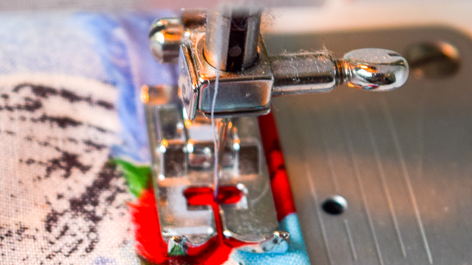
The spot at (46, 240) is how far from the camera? 16 centimetres
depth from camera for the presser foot 17 centimetres
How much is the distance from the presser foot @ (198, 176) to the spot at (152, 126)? 1 centimetre
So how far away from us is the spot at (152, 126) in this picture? 18 centimetres
